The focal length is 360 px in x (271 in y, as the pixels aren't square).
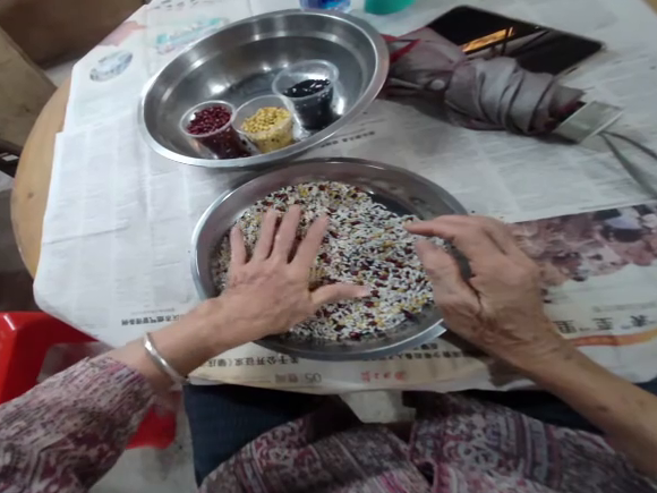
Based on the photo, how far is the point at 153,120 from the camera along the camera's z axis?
39.9cm

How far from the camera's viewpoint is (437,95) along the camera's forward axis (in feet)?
1.359

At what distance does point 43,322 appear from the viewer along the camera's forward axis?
47.8 cm

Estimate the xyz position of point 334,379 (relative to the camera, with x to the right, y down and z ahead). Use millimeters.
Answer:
(0, 152, 343)

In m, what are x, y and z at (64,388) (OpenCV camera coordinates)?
(-0.172, 0.130, 0.207)

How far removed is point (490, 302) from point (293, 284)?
138 mm

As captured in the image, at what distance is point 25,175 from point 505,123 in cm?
64.1

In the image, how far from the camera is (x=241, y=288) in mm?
318

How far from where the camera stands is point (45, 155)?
0.478 metres

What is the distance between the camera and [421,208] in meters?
0.379

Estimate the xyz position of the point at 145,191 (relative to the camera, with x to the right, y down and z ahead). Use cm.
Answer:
(-23.3, -9.5, 42.6)

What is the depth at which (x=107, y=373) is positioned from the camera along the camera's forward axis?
0.728 feet

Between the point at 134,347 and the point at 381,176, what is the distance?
0.298m

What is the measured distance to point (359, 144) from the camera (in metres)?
0.427

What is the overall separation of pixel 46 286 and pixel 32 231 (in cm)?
12.8

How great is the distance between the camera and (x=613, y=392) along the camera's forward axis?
30.9 centimetres

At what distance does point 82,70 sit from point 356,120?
0.533 m

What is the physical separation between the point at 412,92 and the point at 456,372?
0.351m
